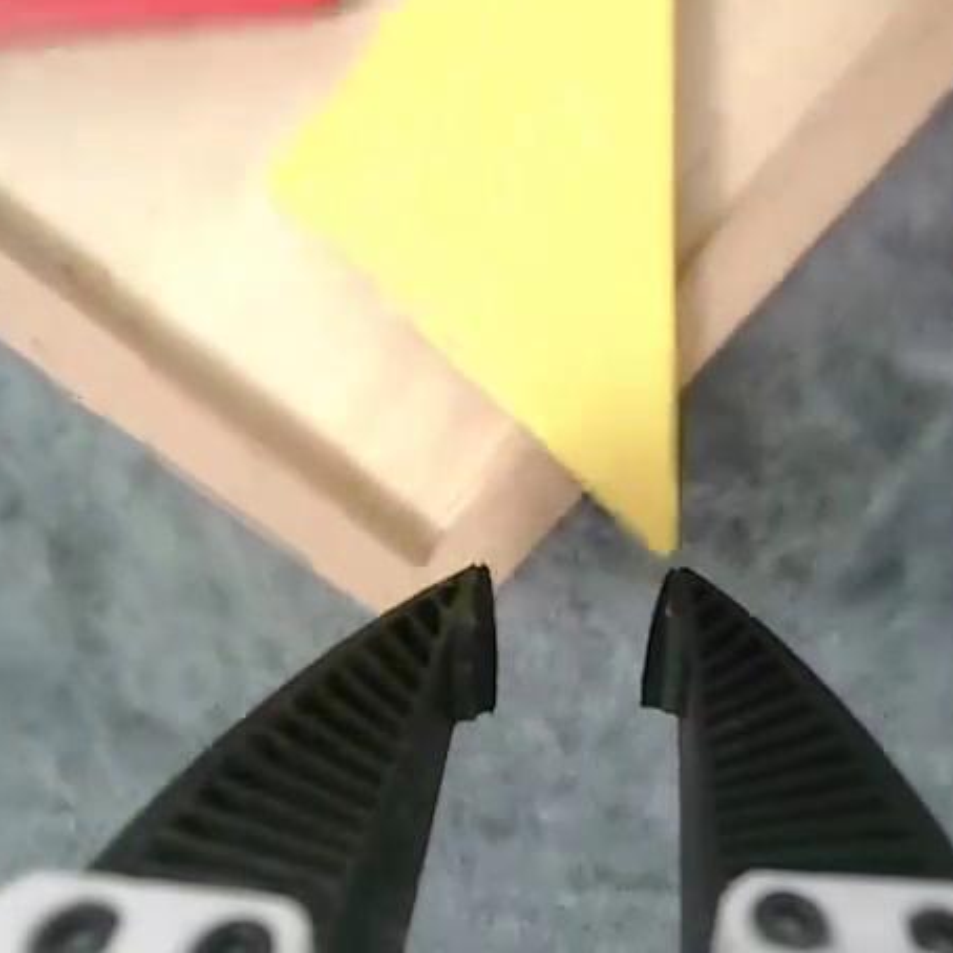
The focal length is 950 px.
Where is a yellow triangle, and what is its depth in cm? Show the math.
Pixel: (485, 164)
Edges: (339, 249), (673, 246)
Apparent size = sqrt((673 - 339)**2 + (249 - 246)**2) = 334 px
Real size ~ 4.4 cm
Depth = focal length * real size / apparent size = 950 * 4.4 / 334 = 12.5 cm
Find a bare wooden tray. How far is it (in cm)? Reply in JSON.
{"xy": [74, 192], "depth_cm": 12.6}
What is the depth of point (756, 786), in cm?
8.9
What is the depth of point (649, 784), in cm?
15.8
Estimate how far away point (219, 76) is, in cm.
12.1
